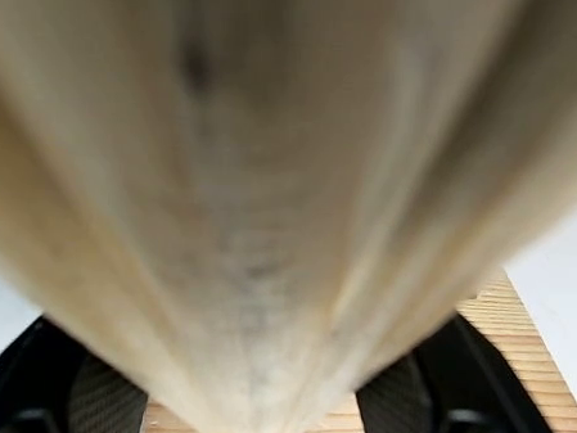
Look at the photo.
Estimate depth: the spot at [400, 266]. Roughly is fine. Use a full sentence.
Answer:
The spot at [400, 266] has a depth from the camera of 0.06 m.
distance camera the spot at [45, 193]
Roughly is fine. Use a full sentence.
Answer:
The spot at [45, 193] has a depth from the camera of 0.05 m.
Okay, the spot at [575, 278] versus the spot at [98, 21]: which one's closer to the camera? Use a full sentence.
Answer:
Of the spot at [575, 278] and the spot at [98, 21], the one in front from the camera's view is the spot at [98, 21].
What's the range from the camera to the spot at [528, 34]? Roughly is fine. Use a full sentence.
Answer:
The range from the camera to the spot at [528, 34] is 0.05 m.
